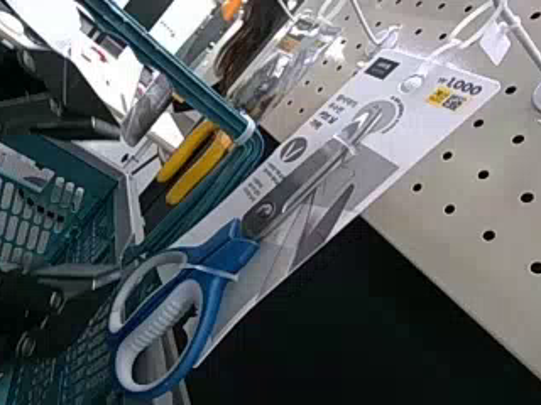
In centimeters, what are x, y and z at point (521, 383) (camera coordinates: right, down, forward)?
(12.2, 8.8, 17.6)

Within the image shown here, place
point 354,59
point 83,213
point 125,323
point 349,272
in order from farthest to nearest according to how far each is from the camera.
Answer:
point 354,59 → point 83,213 → point 349,272 → point 125,323

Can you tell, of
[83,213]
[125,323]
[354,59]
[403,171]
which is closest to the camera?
[403,171]

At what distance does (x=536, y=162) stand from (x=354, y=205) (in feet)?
0.448

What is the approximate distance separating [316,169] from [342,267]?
160 millimetres

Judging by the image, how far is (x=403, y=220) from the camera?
25.0 cm

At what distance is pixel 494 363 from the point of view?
0.619 ft

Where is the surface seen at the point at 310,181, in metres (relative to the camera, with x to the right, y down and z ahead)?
(0.019, -0.010, 0.172)

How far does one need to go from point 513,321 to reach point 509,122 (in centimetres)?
12.5

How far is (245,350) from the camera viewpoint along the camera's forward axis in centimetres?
35.1

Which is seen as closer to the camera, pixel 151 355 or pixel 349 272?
pixel 151 355

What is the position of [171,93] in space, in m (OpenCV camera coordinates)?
(-0.124, -0.137, 0.458)

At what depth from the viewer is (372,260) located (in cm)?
29.2

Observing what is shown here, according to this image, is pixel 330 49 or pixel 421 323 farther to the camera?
pixel 330 49

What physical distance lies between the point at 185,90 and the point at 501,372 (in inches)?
8.48

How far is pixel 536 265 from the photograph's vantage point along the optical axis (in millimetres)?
188

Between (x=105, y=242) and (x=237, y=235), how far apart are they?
0.155 m

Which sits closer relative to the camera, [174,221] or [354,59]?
[174,221]

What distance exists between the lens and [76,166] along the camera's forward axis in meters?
0.319

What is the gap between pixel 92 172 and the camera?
12.76 inches

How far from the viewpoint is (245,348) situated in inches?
13.88

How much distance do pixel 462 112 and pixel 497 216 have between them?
9.3 cm

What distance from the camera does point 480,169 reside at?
0.229 metres
